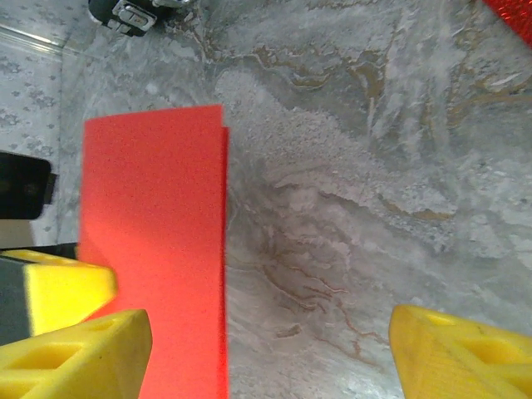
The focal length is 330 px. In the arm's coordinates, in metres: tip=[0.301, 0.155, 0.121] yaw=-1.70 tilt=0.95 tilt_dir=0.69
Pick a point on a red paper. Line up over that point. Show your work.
Red paper: at (155, 165)
Where the gripper would land: (417, 286)
Error right in the image: about -0.083 m
Error up in the image: about 0.063 m
Image right, in the arm's axes = (cos(yaw), sin(yaw)) = (cos(-1.70), sin(-1.70)) = (-0.129, -0.992)
Image up, in the arm's axes = (-sin(yaw), cos(yaw)) = (0.992, -0.129)
Move = error right * image right + error up * image up = -0.083 * (-0.129, -0.992) + 0.063 * (0.992, -0.129) = (0.073, 0.074) m
Goal = tip + move = (0.301, 0.155) + (0.073, 0.074) = (0.374, 0.229) m
Length of the move = sqrt(0.073^2 + 0.074^2) = 0.104 m
Lined up before the move (within 0.02 m)? 0.104 >= 0.02, so no
